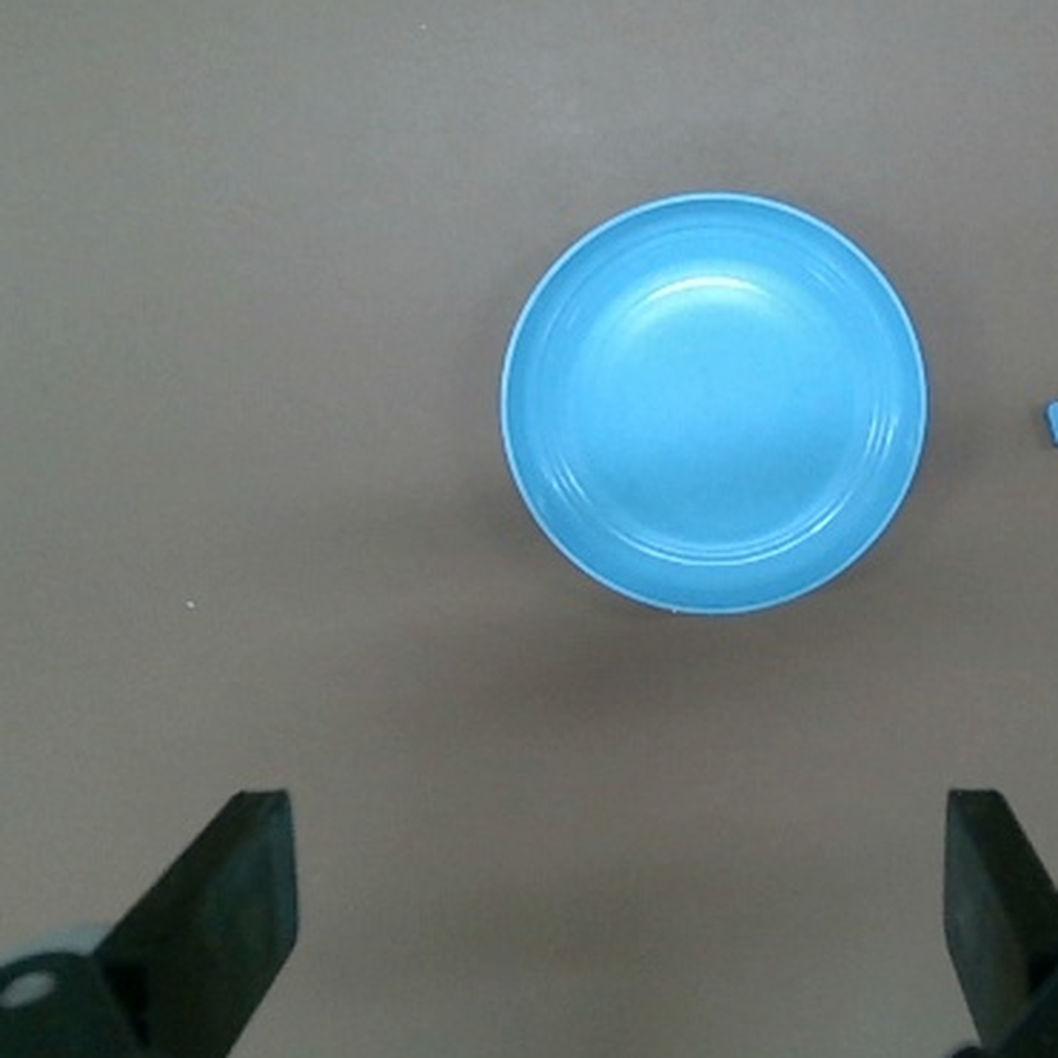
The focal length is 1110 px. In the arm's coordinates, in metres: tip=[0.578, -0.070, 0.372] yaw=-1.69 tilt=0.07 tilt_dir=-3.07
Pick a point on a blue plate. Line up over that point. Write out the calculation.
Blue plate: at (714, 383)
Where the gripper would land: (662, 409)
Error right in the image: about 0.026 m
Error up in the image: about 0.011 m
Image right, in the arm's axes = (cos(yaw), sin(yaw)) = (cos(-1.69), sin(-1.69)) = (-0.119, -0.993)
Image up, in the arm's axes = (-sin(yaw), cos(yaw)) = (0.993, -0.119)
Move = error right * image right + error up * image up = 0.026 * (-0.119, -0.993) + 0.011 * (0.993, -0.119) = (0.008, -0.027) m
Goal = tip + move = (0.578, -0.070) + (0.008, -0.027) = (0.586, -0.097) m
Distance to move = sqrt(0.008^2 + (-0.027)^2) = 0.028 m
Already lined up (within 0.02 m)? 0.028 >= 0.02, so no
